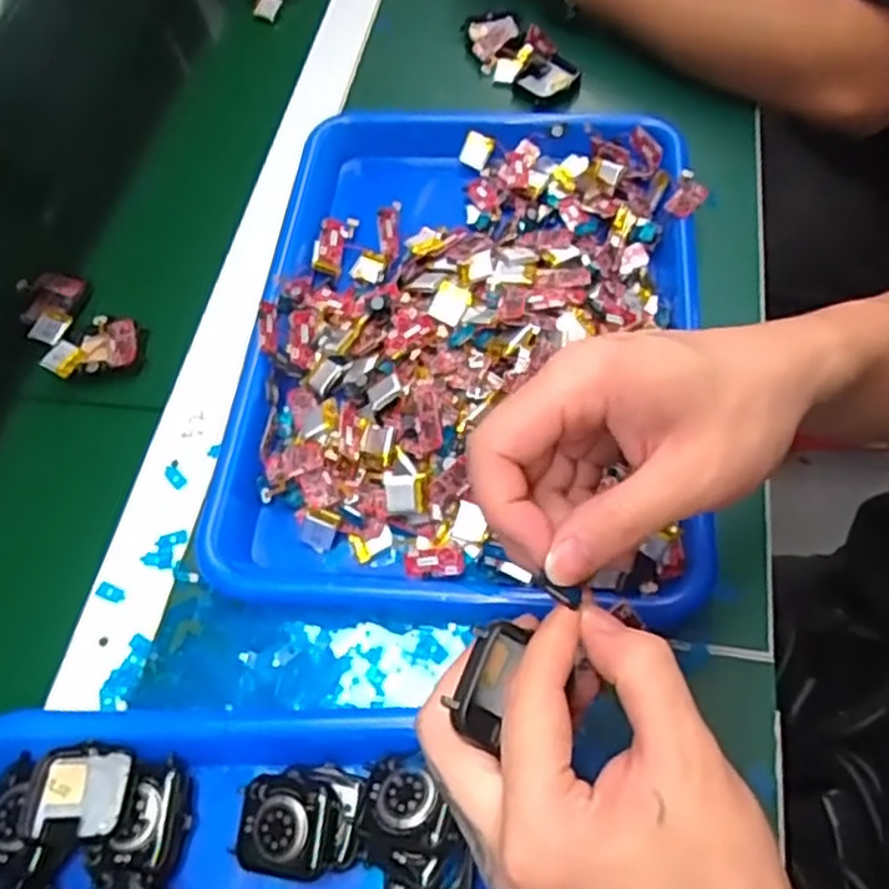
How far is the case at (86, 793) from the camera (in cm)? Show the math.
Endpoints: (25, 834), (131, 755)
Physical span ≈ 5.6 cm
Span in the image = √((131 - 25)² + (834 - 755)²) = 132 px
Focal length ≈ 780 px
Distance = focal length × physical span / span in the image = 780 × 5.6 / 132 = 33.1 cm
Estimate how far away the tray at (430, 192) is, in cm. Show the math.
Endpoints: (193, 535), (715, 535)
Physical span ≈ 30.0 cm
Span in the image = 715 - 193 = 522 px
Distance = focal length × physical span / span in the image = 780 × 30.0 / 522 = 44.8 cm
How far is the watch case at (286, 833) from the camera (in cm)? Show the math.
Endpoints: (290, 771), (290, 880)
Physical span ≈ 4.6 cm
Span in the image = 880 - 771 = 109 px
Distance = focal length × physical span / span in the image = 780 × 4.6 / 109 = 32.9 cm
